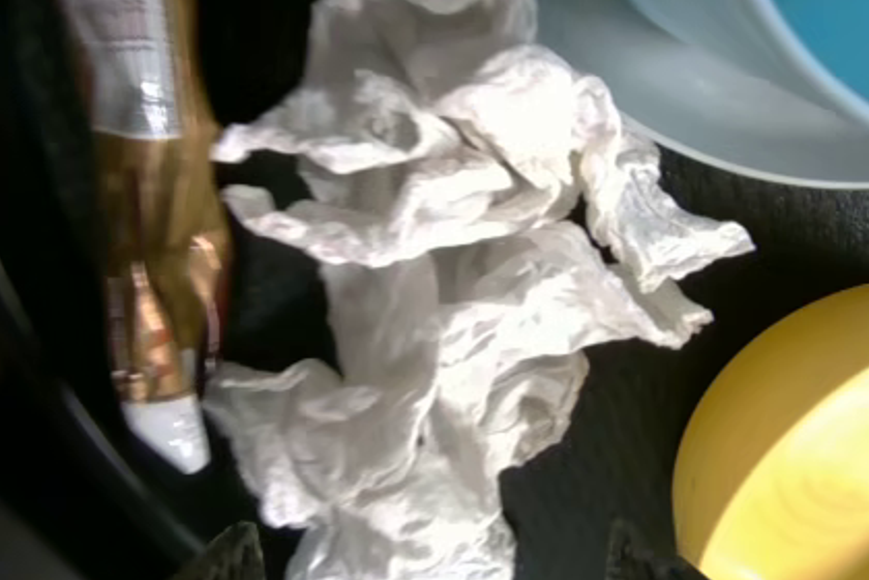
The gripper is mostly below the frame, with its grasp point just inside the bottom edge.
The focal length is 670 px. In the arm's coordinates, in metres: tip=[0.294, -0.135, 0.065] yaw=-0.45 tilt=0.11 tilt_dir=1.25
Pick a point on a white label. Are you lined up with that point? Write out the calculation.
White label: at (129, 77)
Where the gripper would land: (438, 428)
Gap right in the picture: about -0.051 m
Gap up in the picture: about 0.063 m
Picture right, in the arm's axes = (cos(yaw), sin(yaw)) = (cos(-0.45), sin(-0.45)) = (0.900, -0.435)
Picture up, in the arm's axes = (-sin(yaw), cos(yaw)) = (0.435, 0.900)
Move = gap right * picture right + gap up * picture up = -0.051 * (0.900, -0.435) + 0.063 * (0.435, 0.900) = (-0.018, 0.079) m
Target = tip + move = (0.294, -0.135) + (-0.018, 0.079) = (0.276, -0.056) m
Length of the move = sqrt((-0.018)^2 + 0.079^2) = 0.081 m
Lined up (within 0.02 m)? 0.081 >= 0.02, so no
